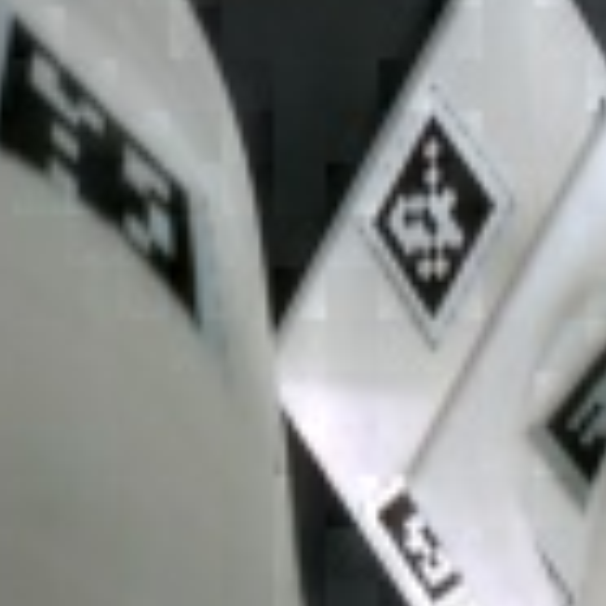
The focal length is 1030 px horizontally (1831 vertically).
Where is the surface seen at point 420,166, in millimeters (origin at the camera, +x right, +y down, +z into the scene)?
(28, -18, 246)

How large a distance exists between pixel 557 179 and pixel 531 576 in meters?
0.07

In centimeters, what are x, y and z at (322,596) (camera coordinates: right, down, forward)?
(0.5, 4.2, 26.5)

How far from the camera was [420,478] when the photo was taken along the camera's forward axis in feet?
0.66

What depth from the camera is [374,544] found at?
25.8 centimetres

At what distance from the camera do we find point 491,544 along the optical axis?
0.20m

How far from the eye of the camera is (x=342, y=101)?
0.827 feet

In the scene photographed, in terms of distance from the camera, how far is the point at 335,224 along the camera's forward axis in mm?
250

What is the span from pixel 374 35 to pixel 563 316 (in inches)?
2.84

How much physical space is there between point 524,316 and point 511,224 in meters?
0.05

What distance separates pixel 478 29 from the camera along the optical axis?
24.6 cm

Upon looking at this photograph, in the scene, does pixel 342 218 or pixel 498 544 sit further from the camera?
pixel 342 218

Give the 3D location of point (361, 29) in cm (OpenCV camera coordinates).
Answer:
(1.4, -3.7, 25.1)

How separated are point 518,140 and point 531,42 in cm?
1.3

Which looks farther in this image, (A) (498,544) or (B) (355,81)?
(B) (355,81)

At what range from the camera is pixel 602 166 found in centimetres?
19.8

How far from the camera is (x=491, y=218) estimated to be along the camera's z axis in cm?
24.5

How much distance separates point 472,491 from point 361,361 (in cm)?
5.2

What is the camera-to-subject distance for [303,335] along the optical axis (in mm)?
248
